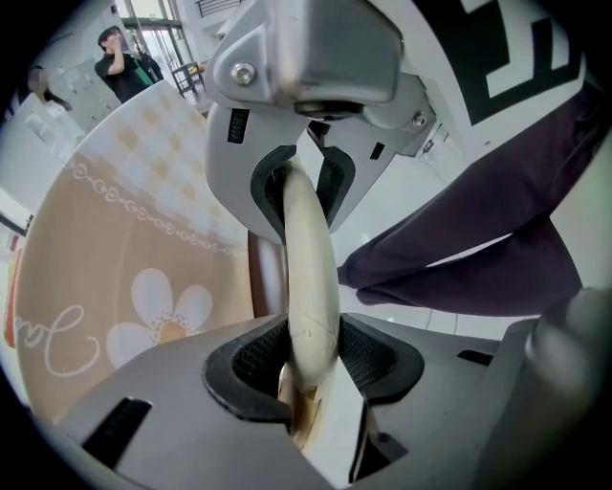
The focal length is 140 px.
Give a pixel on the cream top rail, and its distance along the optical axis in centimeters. 311,278, 6.4cm
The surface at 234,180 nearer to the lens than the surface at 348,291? Yes.
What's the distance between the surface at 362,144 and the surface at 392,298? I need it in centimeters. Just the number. 62.2
